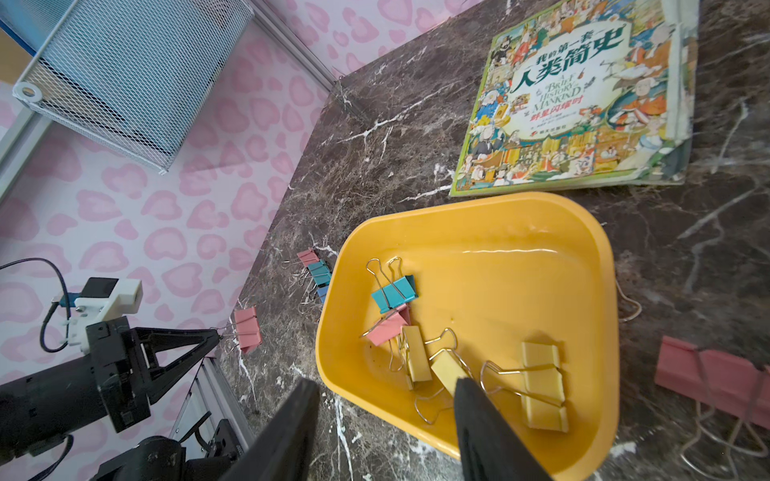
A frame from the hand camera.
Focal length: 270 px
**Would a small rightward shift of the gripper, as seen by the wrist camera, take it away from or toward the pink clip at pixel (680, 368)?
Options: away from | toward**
toward

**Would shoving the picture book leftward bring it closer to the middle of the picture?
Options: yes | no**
yes

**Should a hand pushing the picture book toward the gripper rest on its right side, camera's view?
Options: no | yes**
yes

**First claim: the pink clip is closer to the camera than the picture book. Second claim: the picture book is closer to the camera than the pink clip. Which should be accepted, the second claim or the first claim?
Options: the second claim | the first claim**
the first claim

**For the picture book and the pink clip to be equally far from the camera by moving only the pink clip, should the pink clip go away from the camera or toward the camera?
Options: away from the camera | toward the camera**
away from the camera

